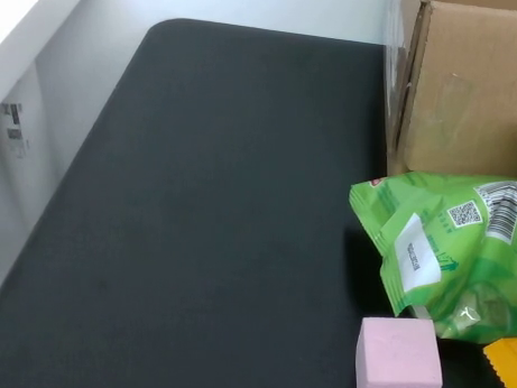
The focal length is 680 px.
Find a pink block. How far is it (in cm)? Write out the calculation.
Location: (397, 350)
Opposite edges: (357, 368), (440, 368)
Size in the image = 440 - 357 = 83 px
Physical size: about 3.7 cm
Depth = focal length * physical size / size in the image = 680 * 3.7 / 83 = 30.3 cm
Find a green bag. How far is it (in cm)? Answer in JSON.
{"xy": [477, 249], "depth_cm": 31.3}
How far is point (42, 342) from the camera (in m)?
0.314
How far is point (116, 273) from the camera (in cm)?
35.1
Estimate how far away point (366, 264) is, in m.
0.377
